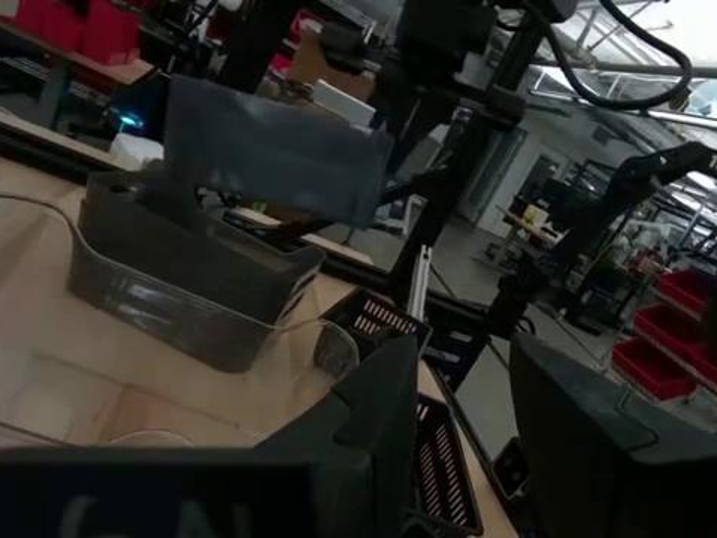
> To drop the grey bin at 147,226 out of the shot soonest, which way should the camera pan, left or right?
right
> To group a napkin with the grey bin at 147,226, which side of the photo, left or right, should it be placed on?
left
